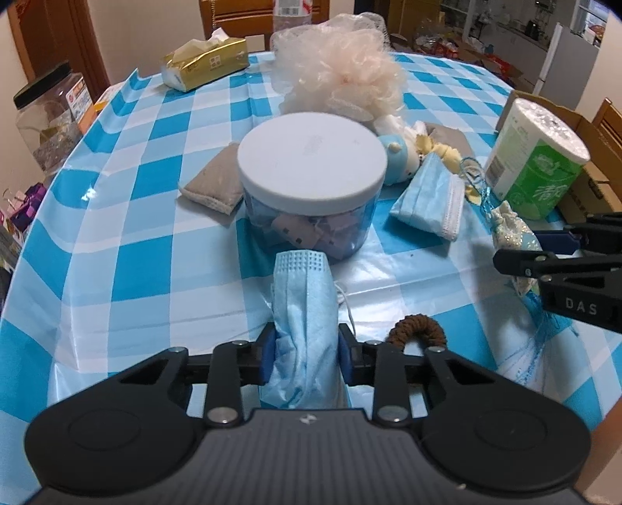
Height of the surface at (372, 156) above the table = 6.9 centimeters
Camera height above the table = 18.0 centimeters
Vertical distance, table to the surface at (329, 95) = 6.0 centimeters
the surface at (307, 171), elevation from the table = 7.0 centimeters
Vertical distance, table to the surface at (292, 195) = 6.9 centimeters
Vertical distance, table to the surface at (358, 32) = 11.5 centimeters
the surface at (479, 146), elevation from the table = 0.0 centimeters
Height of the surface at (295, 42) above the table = 10.6 centimeters
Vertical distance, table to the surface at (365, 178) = 6.9 centimeters
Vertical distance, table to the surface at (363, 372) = 7.5 centimeters
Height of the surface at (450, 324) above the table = 0.0 centimeters
